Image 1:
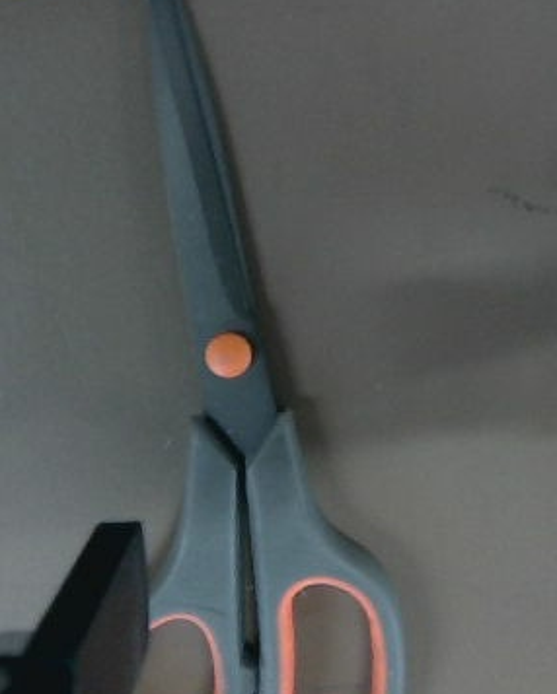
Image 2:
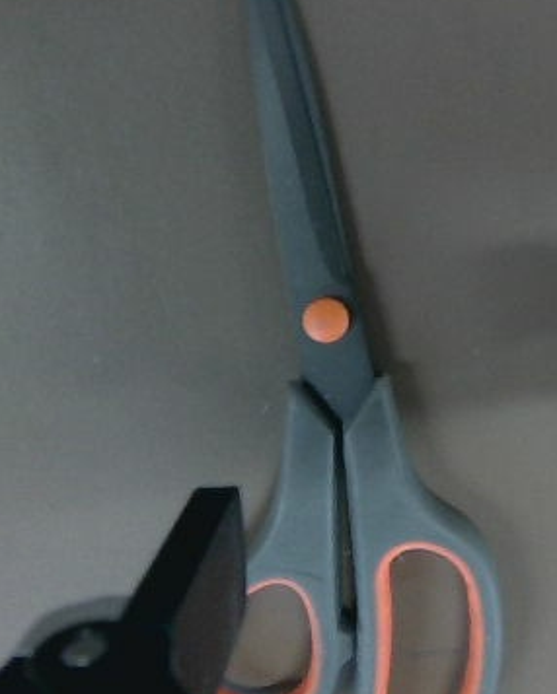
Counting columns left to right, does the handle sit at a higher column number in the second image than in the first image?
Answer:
Yes.
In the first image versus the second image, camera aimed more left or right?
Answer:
Right.
